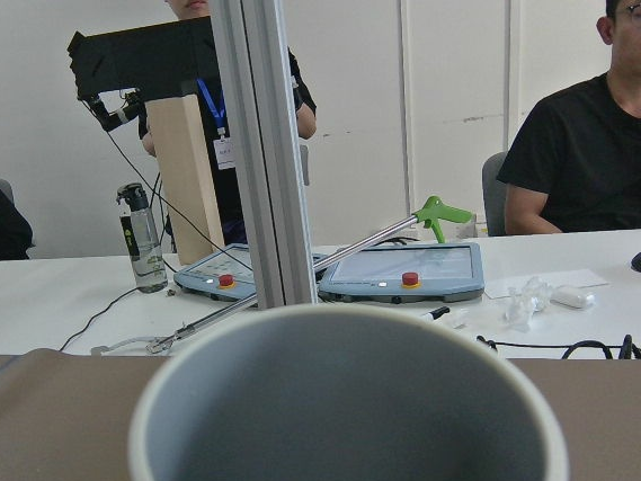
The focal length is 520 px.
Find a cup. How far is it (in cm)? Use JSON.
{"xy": [319, 422], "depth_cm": 15.5}
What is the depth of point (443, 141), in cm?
231.4
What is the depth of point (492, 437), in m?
0.122
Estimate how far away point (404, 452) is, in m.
0.148
